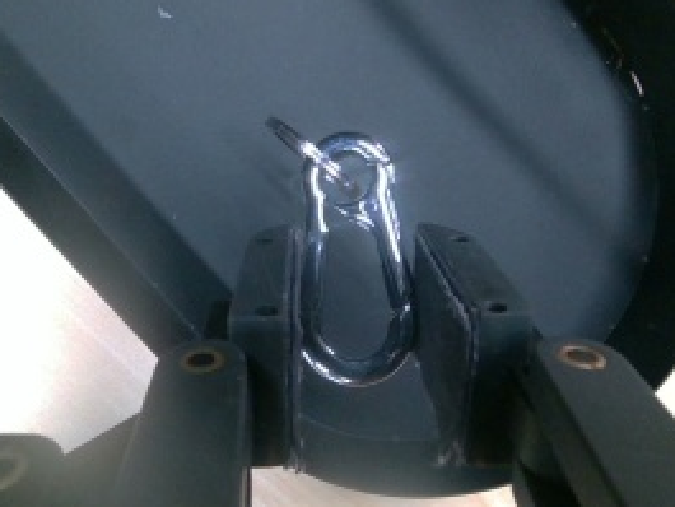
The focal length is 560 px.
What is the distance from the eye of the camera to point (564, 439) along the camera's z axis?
0.063m

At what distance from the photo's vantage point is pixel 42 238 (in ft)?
0.529

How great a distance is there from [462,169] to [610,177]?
1.74 inches

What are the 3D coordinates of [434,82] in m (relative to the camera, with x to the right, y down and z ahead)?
(0.028, -0.050, 0.163)

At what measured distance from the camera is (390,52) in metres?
0.161

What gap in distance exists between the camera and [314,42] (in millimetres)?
159

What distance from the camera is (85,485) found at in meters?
0.061

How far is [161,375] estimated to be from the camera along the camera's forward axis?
0.069 m

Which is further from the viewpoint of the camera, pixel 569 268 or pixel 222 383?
pixel 569 268

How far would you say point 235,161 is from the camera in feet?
0.533

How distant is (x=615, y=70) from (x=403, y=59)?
62 mm

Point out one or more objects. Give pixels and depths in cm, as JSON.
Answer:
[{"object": "black tray", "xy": [85, 75], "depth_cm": 15.7}, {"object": "carabiner", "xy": [350, 268], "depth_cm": 16.8}]

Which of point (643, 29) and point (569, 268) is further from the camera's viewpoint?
point (569, 268)

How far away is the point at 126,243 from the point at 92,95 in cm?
4.5

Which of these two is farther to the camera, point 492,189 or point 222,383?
point 492,189

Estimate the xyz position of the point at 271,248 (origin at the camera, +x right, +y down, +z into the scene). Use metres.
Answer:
(-0.012, -0.001, 0.102)

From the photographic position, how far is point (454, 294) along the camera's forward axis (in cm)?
8.6
